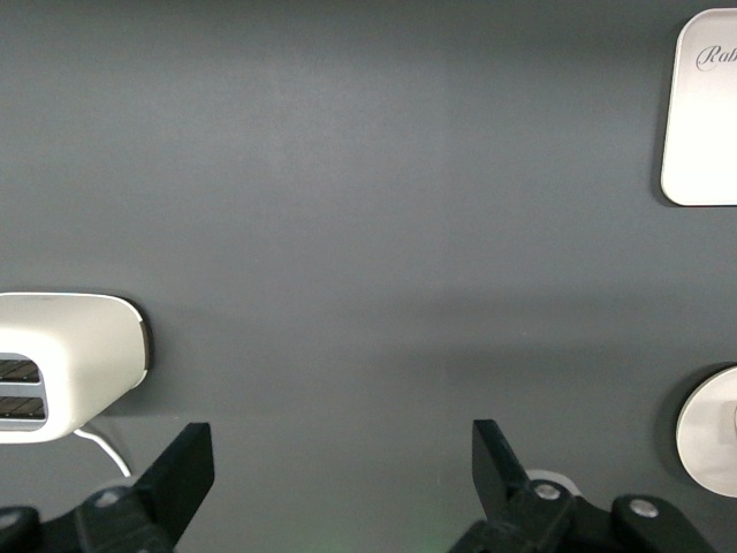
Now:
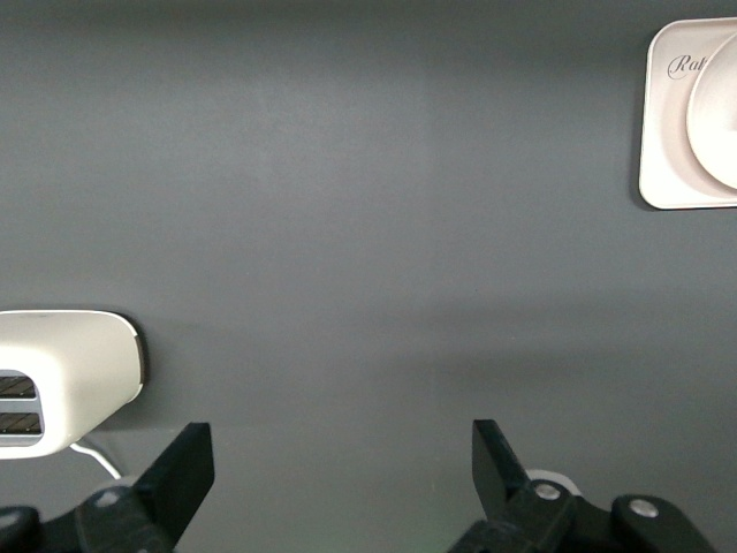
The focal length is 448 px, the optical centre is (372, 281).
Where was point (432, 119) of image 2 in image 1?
[450, 106]
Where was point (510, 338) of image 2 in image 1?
[522, 333]
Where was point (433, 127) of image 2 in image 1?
[451, 114]
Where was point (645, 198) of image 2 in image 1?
[666, 194]
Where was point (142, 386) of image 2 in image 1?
[146, 372]
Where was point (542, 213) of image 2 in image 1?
[560, 207]
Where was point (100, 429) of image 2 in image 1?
[104, 414]
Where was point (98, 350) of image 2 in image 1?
[103, 335]
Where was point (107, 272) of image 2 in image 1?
[112, 255]
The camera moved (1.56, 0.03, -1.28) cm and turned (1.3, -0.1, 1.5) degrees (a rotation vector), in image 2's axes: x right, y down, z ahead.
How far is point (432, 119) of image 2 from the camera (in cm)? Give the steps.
In image 1: (450, 106)
Lens distortion: small
Without the rotation = (450, 106) rotated by (-1.3, 0.1, -1.5) degrees = (446, 116)
Shift in x = 446 - 432 = 14 px
Pixels from centre = 446 - 372 = 74 px
Depth = (focal length * move right - pixels from centre * move ahead) / shift = (448 * 1.56 - 74 * (-1.28)) / 14 = (698.88 - (-94.72)) / 14 = 793.6 / 14 = 56.7 cm
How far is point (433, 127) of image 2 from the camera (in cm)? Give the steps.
In image 1: (451, 114)
Lens distortion: small
Without the rotation = (451, 114) rotated by (-1.3, 0.1, -1.5) degrees = (447, 123)
Shift in x = 447 - 433 = 14 px
Pixels from centre = 447 - 372 = 75 px
Depth = (focal length * move right - pixels from centre * move ahead) / shift = (448 * 1.56 - 75 * (-1.28)) / 14 = (698.88 - (-96)) / 14 = 794.88 / 14 = 56.8 cm
